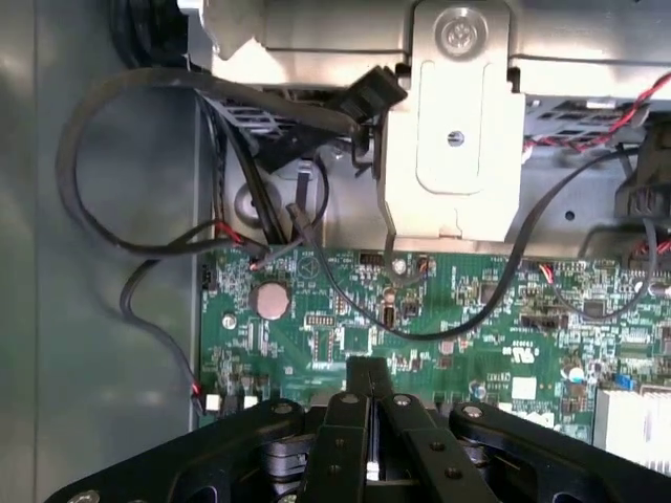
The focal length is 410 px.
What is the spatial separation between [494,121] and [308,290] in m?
0.132

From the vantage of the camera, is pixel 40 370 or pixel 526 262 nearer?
pixel 40 370

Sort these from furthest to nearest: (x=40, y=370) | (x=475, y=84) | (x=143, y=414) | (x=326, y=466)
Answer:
(x=143, y=414) > (x=475, y=84) > (x=40, y=370) > (x=326, y=466)

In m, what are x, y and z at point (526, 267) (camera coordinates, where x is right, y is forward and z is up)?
(0.107, 0.228, -0.006)

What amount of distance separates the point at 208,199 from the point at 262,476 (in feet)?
0.563

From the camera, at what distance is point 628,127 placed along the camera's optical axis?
0.183m

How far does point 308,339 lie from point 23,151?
0.529 ft

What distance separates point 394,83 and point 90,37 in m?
0.103

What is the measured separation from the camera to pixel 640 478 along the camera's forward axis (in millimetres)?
76

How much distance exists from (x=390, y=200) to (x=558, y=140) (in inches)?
4.95

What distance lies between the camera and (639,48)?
0.144 m

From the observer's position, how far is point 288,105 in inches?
5.49

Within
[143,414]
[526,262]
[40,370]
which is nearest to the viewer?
[40,370]

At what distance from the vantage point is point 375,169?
0.546 ft

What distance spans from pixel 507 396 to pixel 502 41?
0.185 meters

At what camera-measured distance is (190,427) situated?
23.3 cm

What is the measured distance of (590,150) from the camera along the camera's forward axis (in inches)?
8.99

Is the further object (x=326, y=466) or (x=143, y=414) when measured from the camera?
(x=143, y=414)

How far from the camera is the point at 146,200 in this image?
0.565 feet

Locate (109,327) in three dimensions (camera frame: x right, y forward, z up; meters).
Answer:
(-0.082, 0.149, -0.026)

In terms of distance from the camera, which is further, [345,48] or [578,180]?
[578,180]

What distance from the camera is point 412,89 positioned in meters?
0.144

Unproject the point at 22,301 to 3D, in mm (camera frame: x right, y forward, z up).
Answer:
(-86, 113, -12)
